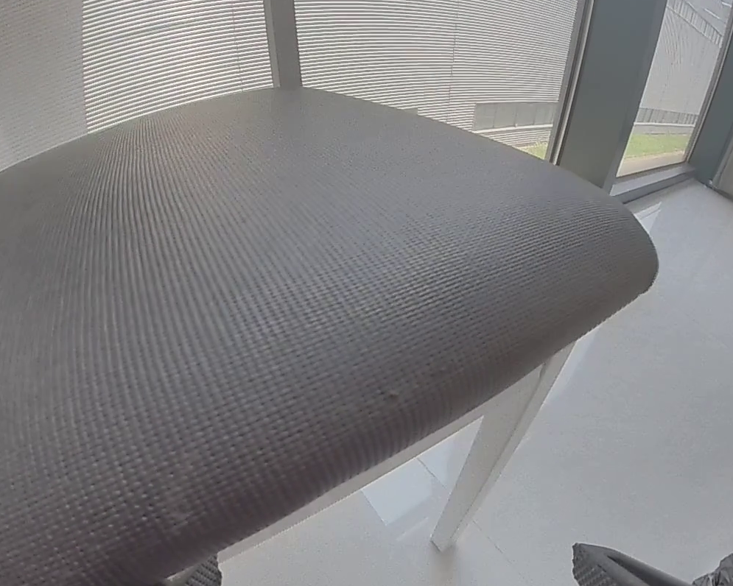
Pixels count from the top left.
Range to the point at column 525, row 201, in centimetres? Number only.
13.4
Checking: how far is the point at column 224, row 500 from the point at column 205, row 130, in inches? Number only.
9.2
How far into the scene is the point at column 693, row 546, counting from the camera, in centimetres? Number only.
36.7
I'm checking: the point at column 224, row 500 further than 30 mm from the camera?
yes
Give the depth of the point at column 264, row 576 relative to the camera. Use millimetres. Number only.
378
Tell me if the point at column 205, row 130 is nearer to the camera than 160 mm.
no
